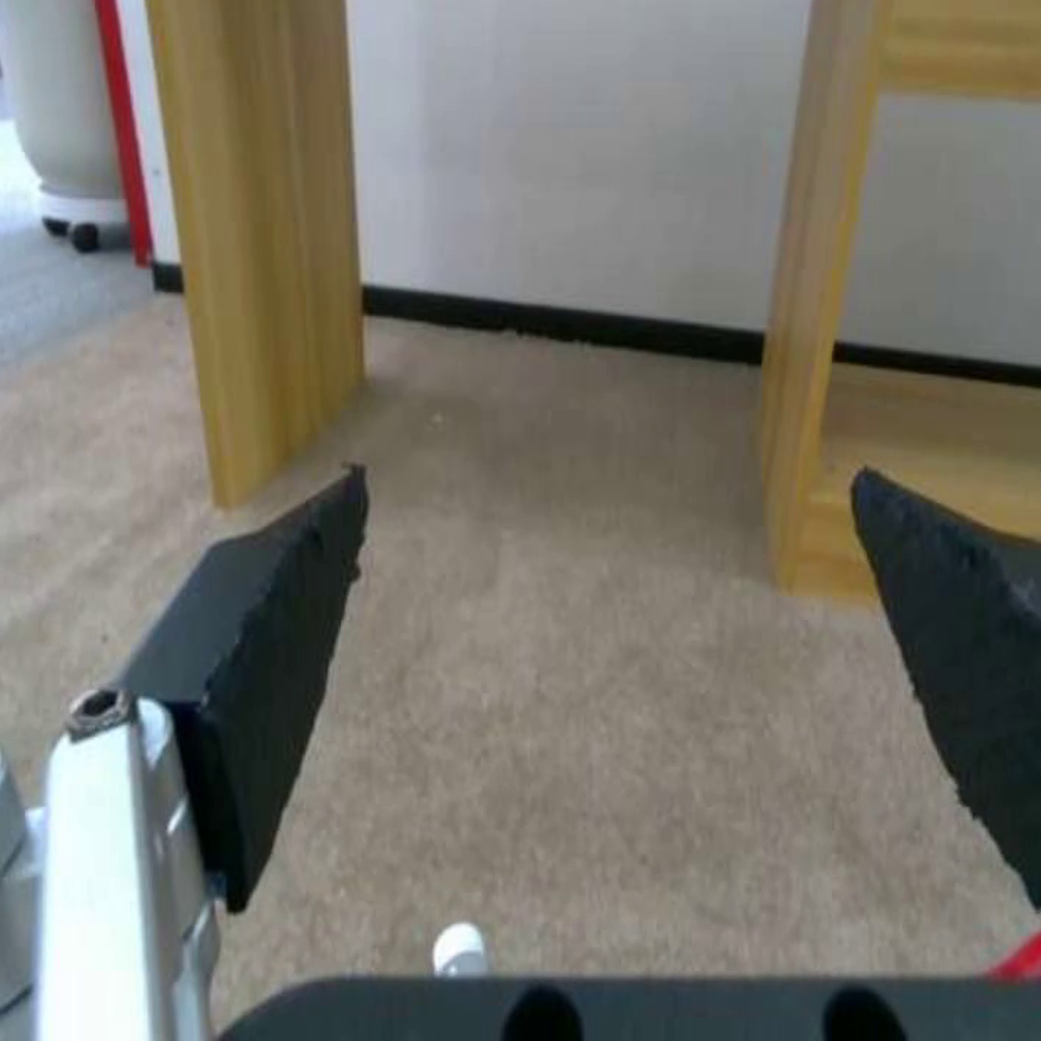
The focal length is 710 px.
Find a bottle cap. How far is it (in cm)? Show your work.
Position in the image: (458, 951)
Edges: (432, 950), (487, 950)
Size in the image = 487 − 432 = 55 px
True size ≈ 3.4 cm
Depth = focal length × true size / size in the image = 710 × 3.4 / 55 = 43.9 cm
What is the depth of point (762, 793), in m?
0.568
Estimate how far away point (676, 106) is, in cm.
120.8
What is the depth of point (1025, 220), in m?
1.140
